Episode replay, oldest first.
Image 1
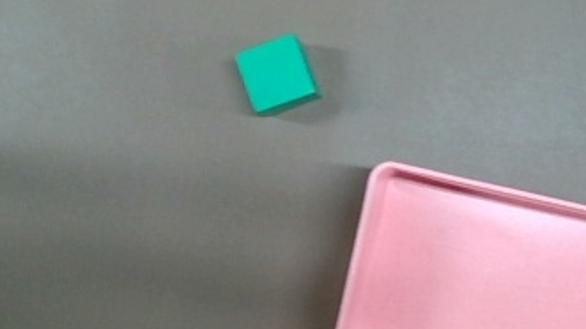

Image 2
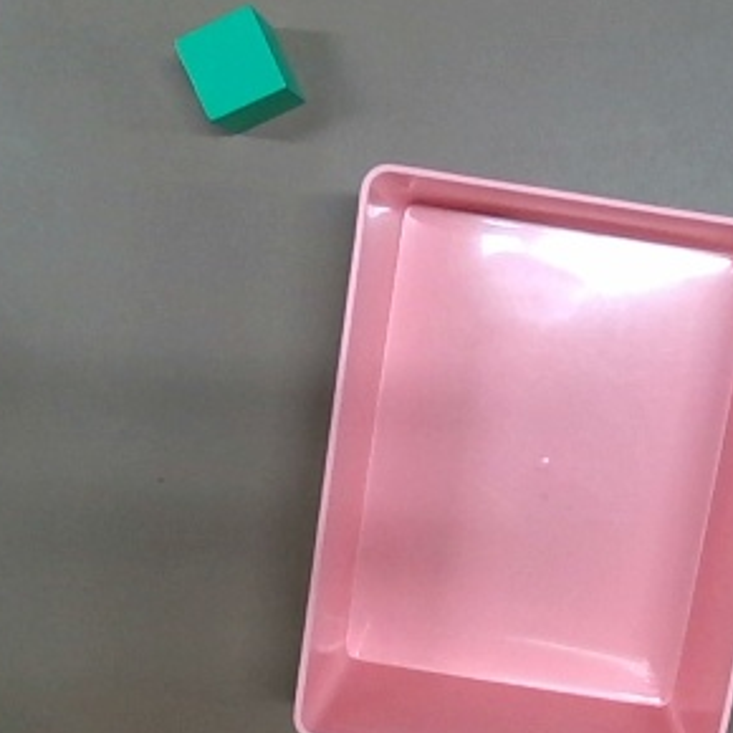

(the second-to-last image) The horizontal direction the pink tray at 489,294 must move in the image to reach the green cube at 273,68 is left.
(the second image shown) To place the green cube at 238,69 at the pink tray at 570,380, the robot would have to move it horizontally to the right in the image.
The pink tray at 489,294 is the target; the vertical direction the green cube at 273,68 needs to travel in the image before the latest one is down.
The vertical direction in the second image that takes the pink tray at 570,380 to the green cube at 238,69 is up.
